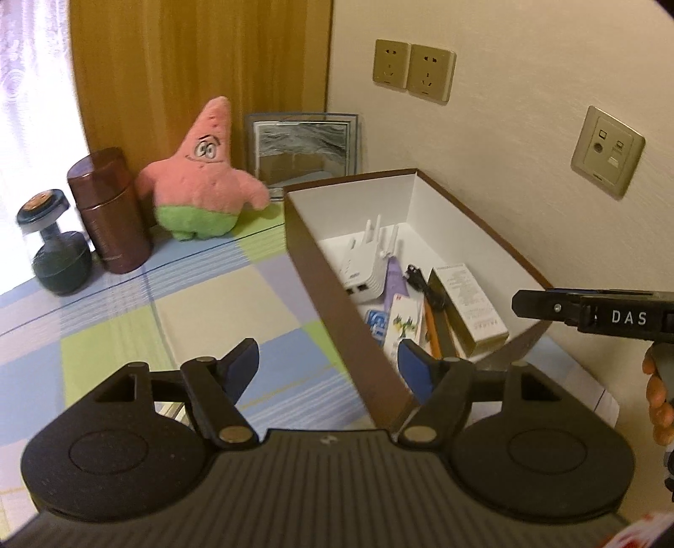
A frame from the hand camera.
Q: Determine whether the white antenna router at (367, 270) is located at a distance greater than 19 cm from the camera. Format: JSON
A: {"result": true}
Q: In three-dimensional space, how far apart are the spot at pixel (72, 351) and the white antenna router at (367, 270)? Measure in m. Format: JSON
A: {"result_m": 0.454}
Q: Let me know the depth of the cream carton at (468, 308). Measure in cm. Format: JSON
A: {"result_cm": 39.5}
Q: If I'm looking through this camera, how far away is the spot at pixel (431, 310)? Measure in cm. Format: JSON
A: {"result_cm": 41.8}
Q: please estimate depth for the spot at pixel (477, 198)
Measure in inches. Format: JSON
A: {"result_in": 17.7}
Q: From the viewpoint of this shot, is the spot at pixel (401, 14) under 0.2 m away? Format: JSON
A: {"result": false}
